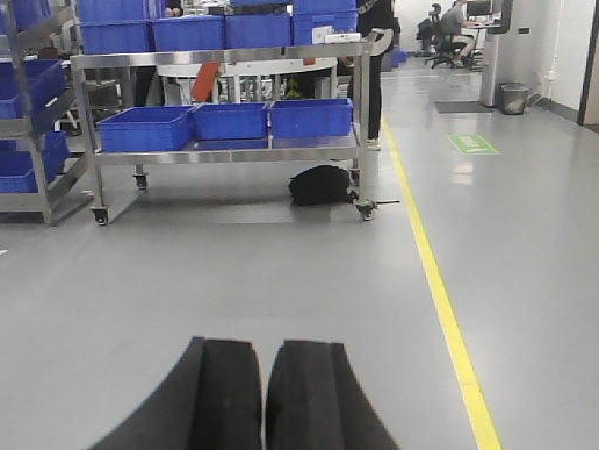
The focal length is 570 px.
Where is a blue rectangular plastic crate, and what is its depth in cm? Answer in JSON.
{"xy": [247, 31], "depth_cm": 276.9}
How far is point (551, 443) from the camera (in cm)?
137.1
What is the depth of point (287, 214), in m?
3.030
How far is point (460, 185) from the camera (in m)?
3.383
